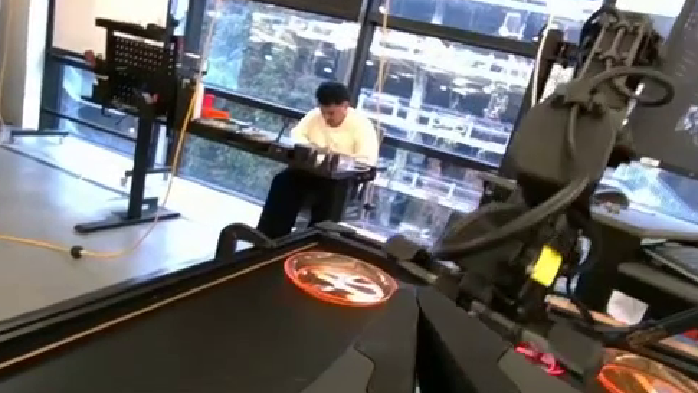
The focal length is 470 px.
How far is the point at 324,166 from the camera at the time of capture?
246.6cm

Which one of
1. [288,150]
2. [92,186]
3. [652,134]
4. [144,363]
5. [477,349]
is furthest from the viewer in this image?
[92,186]

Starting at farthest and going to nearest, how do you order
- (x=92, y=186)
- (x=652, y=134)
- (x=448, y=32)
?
(x=92, y=186), (x=448, y=32), (x=652, y=134)

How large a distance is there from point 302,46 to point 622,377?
335.7 cm

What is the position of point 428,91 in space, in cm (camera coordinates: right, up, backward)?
(55.8, 73.3, -329.4)

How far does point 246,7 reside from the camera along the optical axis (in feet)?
11.963

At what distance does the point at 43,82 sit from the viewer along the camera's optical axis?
4173 millimetres

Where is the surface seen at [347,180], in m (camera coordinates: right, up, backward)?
(-0.005, 0.084, -2.587)

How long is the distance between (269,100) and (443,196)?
5.024ft

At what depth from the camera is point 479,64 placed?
3.167 meters

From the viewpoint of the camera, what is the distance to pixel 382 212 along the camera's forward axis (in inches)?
137.30

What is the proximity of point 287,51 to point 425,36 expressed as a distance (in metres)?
1.044

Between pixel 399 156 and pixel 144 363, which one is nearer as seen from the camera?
pixel 144 363

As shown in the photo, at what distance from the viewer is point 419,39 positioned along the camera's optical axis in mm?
3278

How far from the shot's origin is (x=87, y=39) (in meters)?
3.934

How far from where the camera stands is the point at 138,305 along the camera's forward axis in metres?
0.469

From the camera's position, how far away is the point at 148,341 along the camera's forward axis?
428 millimetres

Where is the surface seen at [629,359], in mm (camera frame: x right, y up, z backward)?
(379, -219, -597)

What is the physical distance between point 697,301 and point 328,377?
1042 mm

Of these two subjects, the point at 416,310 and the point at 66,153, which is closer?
the point at 416,310

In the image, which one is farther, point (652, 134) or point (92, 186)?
point (92, 186)

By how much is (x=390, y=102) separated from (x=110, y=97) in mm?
1783

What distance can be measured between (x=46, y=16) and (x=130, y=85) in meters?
2.115
